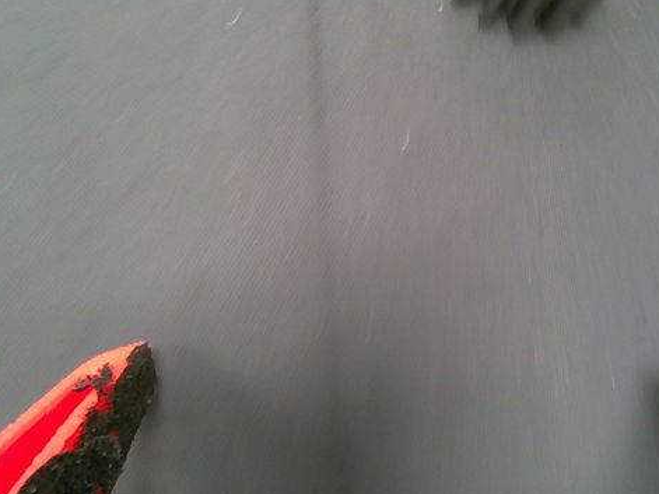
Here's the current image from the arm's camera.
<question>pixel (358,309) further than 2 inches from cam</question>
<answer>Yes.</answer>
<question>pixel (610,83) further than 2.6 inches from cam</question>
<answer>Yes.</answer>
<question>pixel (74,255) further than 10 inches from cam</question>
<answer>No.</answer>
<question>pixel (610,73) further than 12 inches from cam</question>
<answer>No.</answer>
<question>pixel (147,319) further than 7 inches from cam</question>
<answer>No.</answer>
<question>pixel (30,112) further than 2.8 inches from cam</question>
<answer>Yes.</answer>
